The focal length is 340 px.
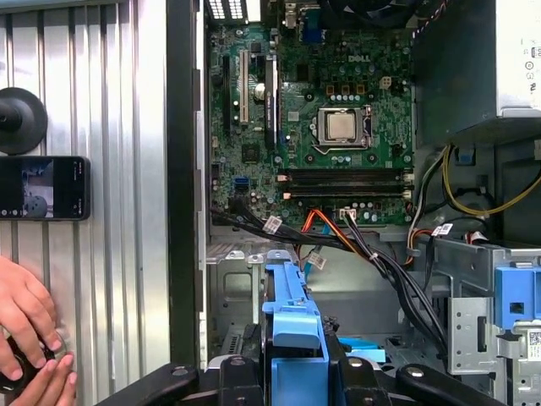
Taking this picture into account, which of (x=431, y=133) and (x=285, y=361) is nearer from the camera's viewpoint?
(x=285, y=361)

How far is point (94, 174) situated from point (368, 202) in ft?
1.120

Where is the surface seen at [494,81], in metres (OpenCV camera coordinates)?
(0.180, -0.100, 0.264)

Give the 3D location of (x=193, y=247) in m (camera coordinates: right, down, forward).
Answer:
(-0.056, 0.030, 0.246)

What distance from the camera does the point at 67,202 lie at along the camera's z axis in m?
0.406

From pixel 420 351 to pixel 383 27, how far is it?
14.37 inches

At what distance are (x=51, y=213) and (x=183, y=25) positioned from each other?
0.296m

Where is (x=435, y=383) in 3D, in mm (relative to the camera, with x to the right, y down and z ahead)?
(49, 53, 99)

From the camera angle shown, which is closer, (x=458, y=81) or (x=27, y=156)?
(x=458, y=81)

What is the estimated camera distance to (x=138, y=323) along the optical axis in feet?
1.380

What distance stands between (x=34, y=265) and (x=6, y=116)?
0.183m

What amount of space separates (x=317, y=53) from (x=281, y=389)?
15.05 inches

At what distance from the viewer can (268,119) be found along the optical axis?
1.097 ft

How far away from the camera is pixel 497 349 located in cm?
26.0

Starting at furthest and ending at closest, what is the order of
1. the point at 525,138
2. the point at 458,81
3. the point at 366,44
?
the point at 366,44
the point at 525,138
the point at 458,81

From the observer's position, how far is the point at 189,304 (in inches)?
9.68

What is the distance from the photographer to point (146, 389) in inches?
3.70

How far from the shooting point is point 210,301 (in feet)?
1.356

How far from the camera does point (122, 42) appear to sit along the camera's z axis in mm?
418

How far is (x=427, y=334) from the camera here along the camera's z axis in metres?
0.296

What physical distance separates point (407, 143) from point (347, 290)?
196mm

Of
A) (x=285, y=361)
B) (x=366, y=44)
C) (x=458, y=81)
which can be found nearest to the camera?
(x=285, y=361)

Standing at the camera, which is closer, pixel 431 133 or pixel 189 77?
pixel 189 77
